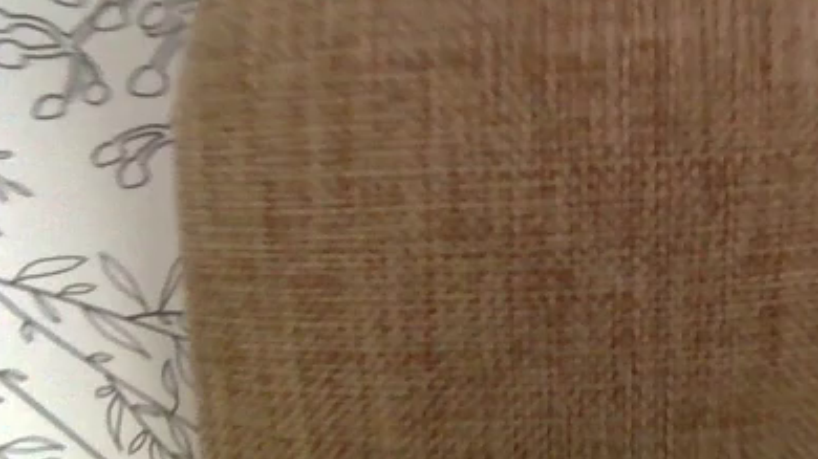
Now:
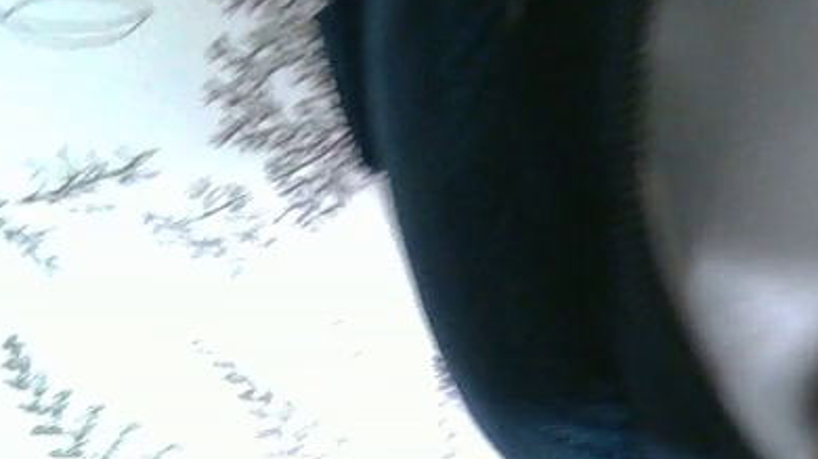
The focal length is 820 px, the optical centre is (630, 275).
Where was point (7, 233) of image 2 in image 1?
out of view
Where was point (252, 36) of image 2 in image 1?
out of view
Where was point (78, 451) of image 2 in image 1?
out of view
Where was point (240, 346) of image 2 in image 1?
out of view
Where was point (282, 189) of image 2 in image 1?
out of view
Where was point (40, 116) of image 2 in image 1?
out of view
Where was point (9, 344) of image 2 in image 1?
out of view
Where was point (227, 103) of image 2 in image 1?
out of view
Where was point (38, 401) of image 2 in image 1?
out of view
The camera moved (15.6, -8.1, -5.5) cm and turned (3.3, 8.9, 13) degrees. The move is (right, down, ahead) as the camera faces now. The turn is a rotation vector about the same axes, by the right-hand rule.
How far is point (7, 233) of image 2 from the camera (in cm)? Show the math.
Same point in image 1: out of view, so can't triangulate
Estimated depth ≈ 13.7 cm
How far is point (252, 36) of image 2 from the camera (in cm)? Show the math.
Same point in image 1: out of view, so can't triangulate
Estimated depth ≈ 13.7 cm
